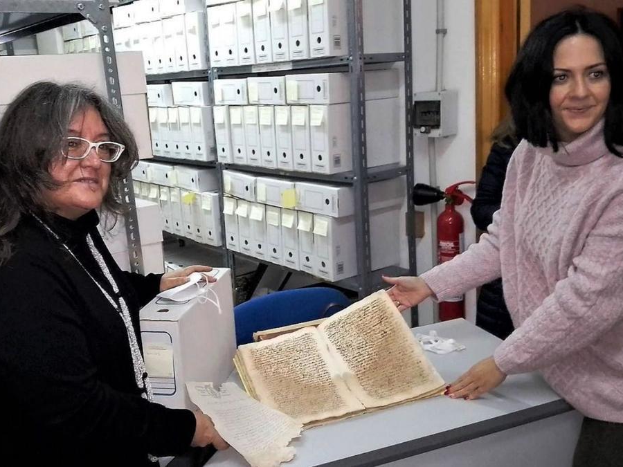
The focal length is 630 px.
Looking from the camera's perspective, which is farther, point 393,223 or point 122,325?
point 393,223

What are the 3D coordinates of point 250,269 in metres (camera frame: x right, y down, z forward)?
(-0.36, 0.21, 3.63)

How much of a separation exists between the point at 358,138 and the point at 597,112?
58.0 inches

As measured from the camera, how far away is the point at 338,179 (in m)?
2.63

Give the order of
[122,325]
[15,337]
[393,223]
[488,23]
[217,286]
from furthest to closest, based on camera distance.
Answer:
1. [393,223]
2. [488,23]
3. [217,286]
4. [122,325]
5. [15,337]

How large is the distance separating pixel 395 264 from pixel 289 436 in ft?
6.01

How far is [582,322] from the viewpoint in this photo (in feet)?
3.54

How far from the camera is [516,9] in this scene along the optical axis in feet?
7.65

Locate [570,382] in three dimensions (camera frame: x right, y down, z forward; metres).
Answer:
(0.49, 0.28, 1.21)

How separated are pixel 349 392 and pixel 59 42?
3912mm

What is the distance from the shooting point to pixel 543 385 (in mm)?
1326

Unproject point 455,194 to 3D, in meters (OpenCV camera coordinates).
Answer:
(0.58, -0.16, 2.55)

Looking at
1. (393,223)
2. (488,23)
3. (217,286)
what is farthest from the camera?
(393,223)

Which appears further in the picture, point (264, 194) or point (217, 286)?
point (264, 194)

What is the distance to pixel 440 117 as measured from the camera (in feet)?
8.16

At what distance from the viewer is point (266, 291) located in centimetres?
373

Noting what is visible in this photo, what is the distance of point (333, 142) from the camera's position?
2.54 m

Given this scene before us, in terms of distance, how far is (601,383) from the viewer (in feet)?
3.81

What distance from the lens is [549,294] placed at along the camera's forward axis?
1.22 m

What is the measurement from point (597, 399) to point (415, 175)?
1.69 m

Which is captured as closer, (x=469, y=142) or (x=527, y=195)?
(x=527, y=195)

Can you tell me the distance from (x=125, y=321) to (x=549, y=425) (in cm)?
84

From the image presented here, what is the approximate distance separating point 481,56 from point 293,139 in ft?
2.68
